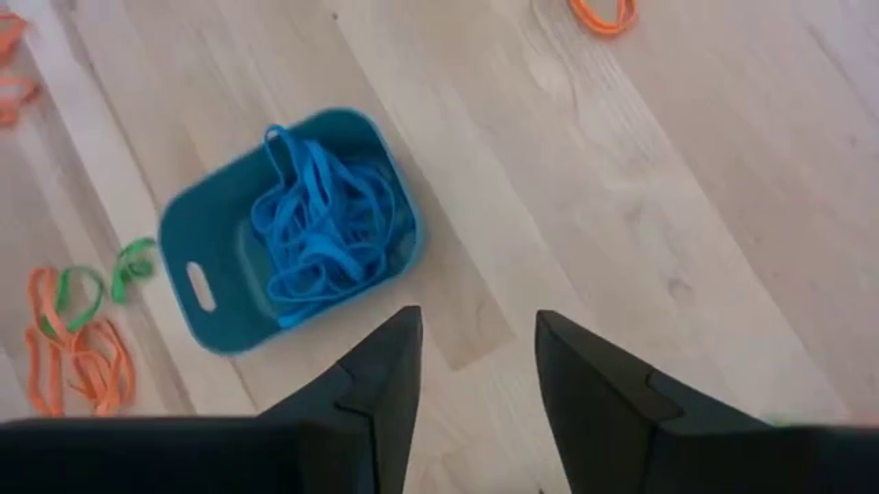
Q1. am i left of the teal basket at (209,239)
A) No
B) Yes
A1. A

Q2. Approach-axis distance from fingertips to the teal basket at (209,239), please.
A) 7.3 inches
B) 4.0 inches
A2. A

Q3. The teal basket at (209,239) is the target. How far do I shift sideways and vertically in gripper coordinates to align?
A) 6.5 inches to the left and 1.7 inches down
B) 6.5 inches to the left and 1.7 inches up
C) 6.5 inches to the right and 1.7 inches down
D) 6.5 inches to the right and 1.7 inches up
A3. A

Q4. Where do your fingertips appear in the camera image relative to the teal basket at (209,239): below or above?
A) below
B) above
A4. A

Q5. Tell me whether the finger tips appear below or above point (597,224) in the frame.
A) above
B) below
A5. B

